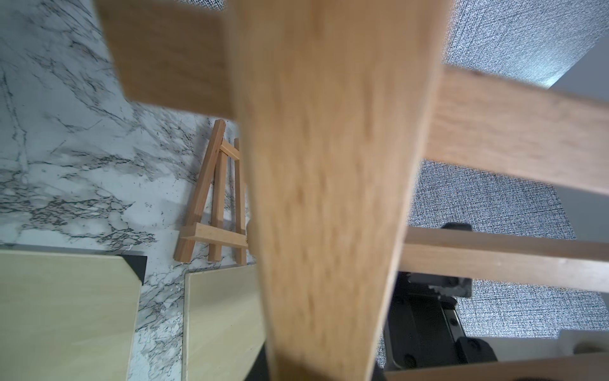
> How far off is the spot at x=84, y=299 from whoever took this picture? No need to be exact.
About 21 cm.
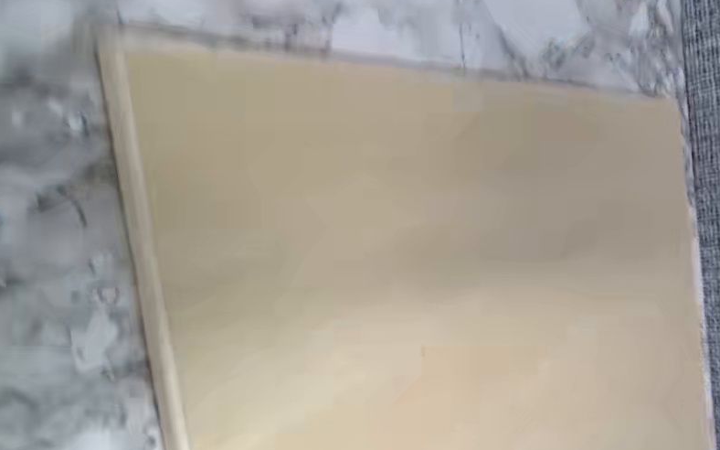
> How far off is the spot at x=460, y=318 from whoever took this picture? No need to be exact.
About 26 cm.
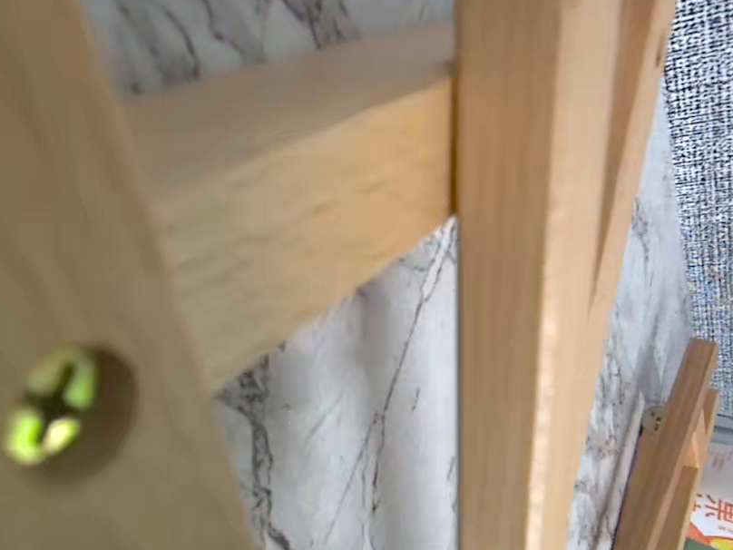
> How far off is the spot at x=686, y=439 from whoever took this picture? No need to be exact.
About 37 cm.
